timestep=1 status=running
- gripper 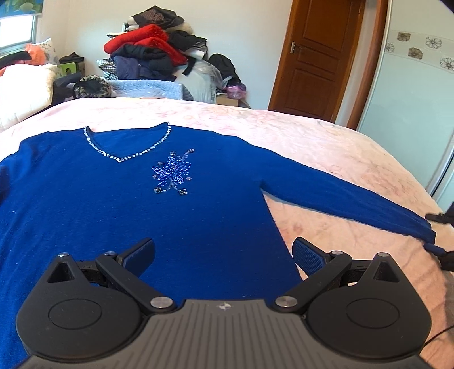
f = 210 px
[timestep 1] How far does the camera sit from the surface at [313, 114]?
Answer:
Its depth is about 2.28 metres.
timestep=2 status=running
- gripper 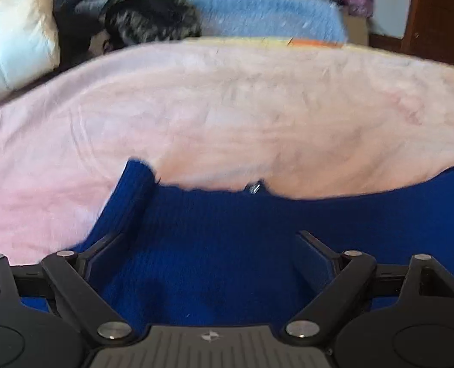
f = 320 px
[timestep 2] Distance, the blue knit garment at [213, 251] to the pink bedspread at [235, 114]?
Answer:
Looks like 0.14 metres.
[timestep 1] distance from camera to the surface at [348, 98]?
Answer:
I'd say 2.06 metres.
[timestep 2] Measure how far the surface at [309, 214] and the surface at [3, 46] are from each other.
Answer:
Somewhere around 0.34 metres.
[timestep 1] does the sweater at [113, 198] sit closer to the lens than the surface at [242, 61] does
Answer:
Yes.
